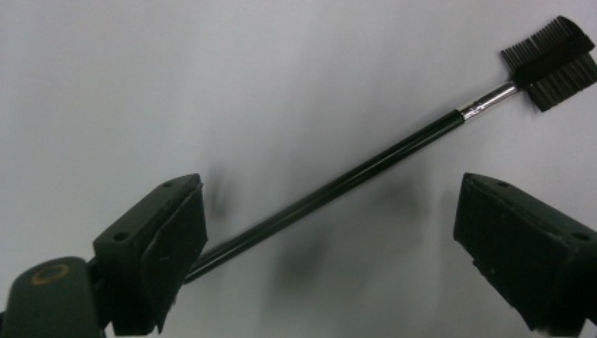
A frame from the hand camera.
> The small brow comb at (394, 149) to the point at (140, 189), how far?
about 3.6 in
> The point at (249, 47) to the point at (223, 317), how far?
about 3.9 in
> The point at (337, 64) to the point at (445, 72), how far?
about 1.5 in
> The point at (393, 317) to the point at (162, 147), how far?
about 4.1 in
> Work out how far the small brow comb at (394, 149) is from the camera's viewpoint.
about 4.2 in
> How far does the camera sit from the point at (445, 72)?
about 4.2 in
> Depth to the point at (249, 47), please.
about 4.2 in
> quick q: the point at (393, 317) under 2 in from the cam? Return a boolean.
false
